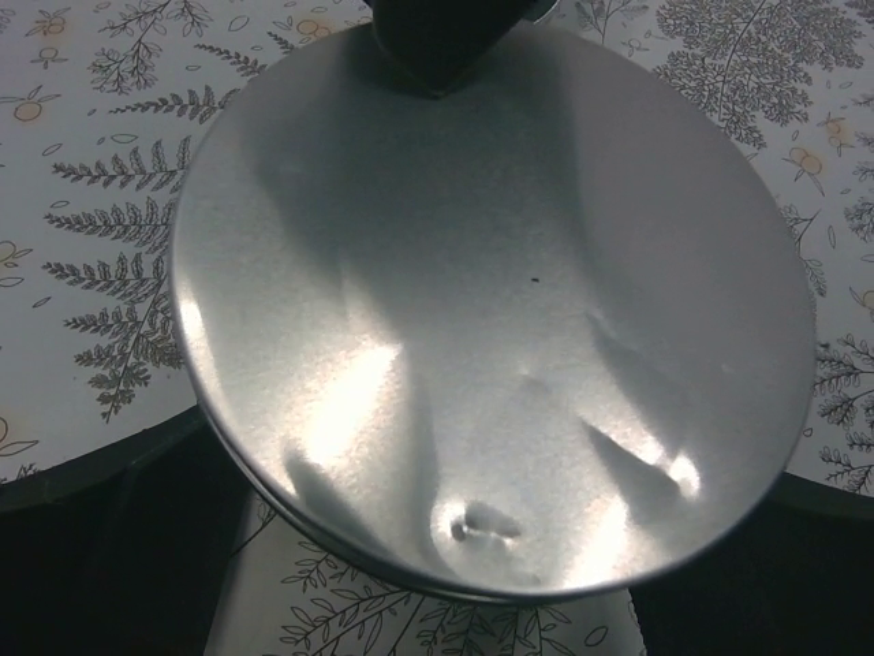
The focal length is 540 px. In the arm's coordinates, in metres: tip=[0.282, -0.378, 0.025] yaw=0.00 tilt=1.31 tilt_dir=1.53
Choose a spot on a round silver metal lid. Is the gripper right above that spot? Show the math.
Round silver metal lid: pixel (496, 321)
Where the gripper would land: (421, 397)
Gap right in the image ≈ -0.005 m (measured parallel to the ground, though from here the point appears right of the landing spot)
Gap up in the image ≈ -0.019 m (measured parallel to the ground, though from here the point appears above the landing spot)
Image right, in the arm's axes = (cos(yaw), sin(yaw)) = (cos(0.00), sin(0.00)) = (1.000, 0.000)
Image up, in the arm's axes = (-sin(yaw), cos(yaw)) = (0.000, 1.000)
Move = gap right × image right + gap up × image up = -0.005 × (1.000, 0.000) + (-0.019) × (0.000, 1.000) = (-0.005, -0.019) m
Target = tip + move = (0.282, -0.378) + (-0.005, -0.019) = (0.277, -0.397) m
Distance to move = √((-0.005)² + (-0.019)²) = 0.01965 m
Lined up (within 0.02 m)? 0.01965 < 0.02, so yes
